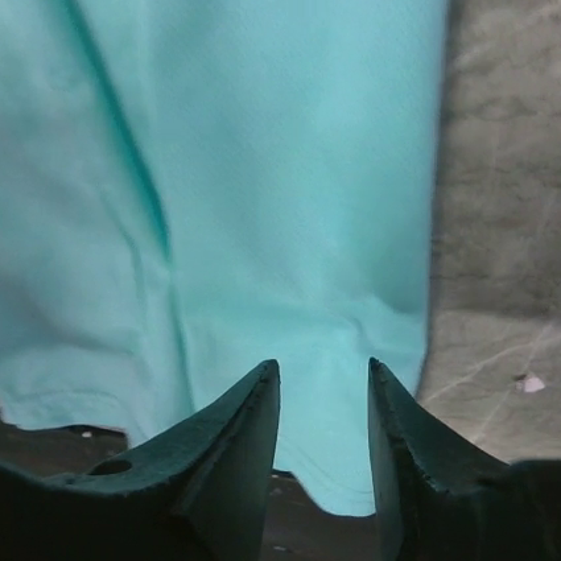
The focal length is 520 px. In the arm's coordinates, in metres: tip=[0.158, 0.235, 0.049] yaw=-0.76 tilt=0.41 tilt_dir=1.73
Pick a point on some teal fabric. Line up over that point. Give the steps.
Teal fabric: at (169, 193)
Going straight down, the gripper lands at: (357, 309)
Offset right in the picture ~ -0.056 m
Offset up in the picture ~ 0.039 m
Picture right, in the arm's axes = (cos(yaw), sin(yaw)) = (cos(-0.76), sin(-0.76)) = (0.725, -0.689)
Picture up, in the arm's axes = (-sin(yaw), cos(yaw)) = (0.689, 0.725)
Move = offset right * picture right + offset up * picture up = -0.056 * (0.725, -0.689) + 0.039 * (0.689, 0.725) = (-0.014, 0.067) m
Goal = tip + move = (0.158, 0.235) + (-0.014, 0.067) = (0.144, 0.302) m
Distance to move = sqrt((-0.014)**2 + 0.067**2) = 0.068 m
Lined up before the move (within 0.02 m)? 0.068 >= 0.02, so no
